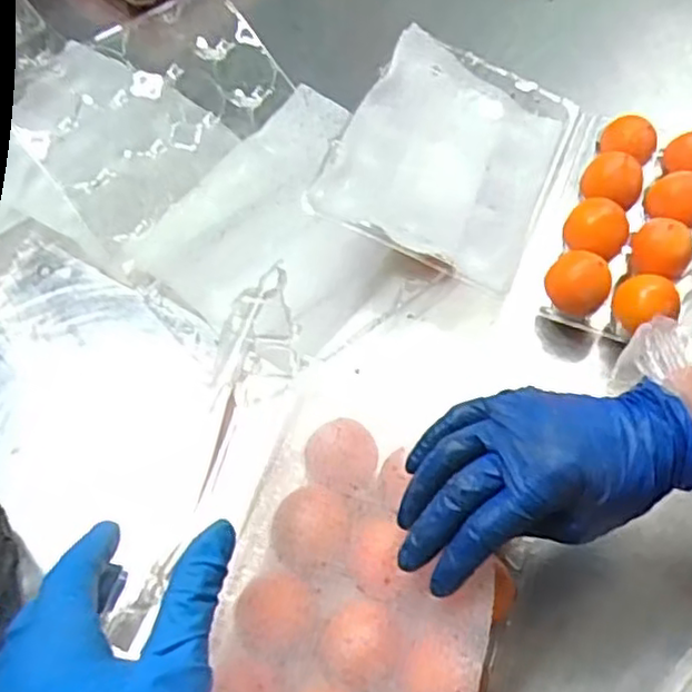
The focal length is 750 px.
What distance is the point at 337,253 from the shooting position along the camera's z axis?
0.53m

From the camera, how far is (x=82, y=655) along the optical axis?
9.02 inches

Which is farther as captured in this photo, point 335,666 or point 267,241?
point 267,241

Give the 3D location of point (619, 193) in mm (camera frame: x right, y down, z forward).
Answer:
(191, -107, 507)

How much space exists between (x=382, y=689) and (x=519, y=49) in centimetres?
53.1

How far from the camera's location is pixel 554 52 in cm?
64.2

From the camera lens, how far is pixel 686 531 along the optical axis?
438 mm

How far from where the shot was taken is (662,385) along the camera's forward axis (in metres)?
0.35

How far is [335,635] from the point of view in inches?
14.43

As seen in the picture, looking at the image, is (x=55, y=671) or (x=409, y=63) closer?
(x=55, y=671)

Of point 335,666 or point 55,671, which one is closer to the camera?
point 55,671

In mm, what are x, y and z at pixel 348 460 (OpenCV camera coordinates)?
(2, 62, 405)

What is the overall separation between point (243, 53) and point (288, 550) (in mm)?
382

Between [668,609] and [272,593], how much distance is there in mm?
228

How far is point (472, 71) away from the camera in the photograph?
0.56 m

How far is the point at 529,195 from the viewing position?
530mm

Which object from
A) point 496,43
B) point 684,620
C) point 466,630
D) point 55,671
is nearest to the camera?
point 55,671

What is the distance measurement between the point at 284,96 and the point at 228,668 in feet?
1.35

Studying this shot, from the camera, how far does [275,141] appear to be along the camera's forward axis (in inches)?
22.41

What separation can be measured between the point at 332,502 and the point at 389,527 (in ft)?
0.11

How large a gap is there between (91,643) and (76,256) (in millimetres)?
370

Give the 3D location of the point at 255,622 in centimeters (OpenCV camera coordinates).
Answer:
(-4.4, 13.6, 37.3)

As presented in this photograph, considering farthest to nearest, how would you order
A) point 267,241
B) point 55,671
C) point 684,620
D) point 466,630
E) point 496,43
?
point 496,43, point 267,241, point 684,620, point 466,630, point 55,671
